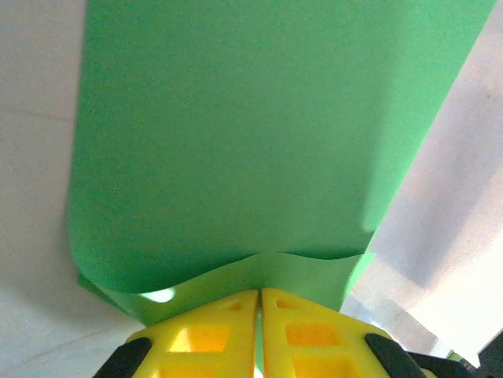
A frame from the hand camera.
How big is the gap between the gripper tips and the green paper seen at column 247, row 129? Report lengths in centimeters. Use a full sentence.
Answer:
The separation between the fingertips and the green paper seen at column 247, row 129 measures 5.5 centimeters.
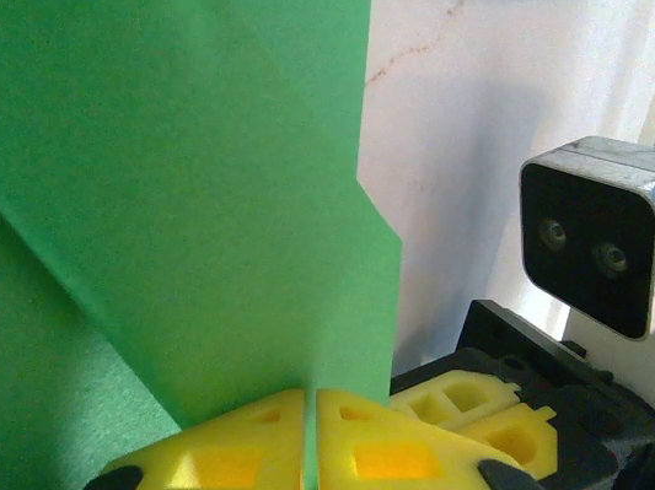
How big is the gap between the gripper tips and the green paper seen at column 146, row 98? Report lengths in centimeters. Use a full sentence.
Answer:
The separation between the fingertips and the green paper seen at column 146, row 98 measures 6.6 centimeters.
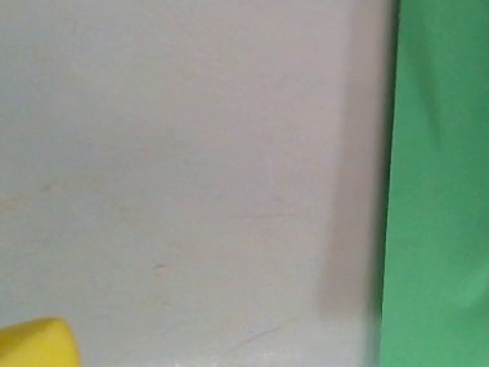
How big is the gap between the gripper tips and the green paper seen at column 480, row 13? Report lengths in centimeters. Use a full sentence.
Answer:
The separation between the fingertips and the green paper seen at column 480, row 13 measures 17.4 centimeters.
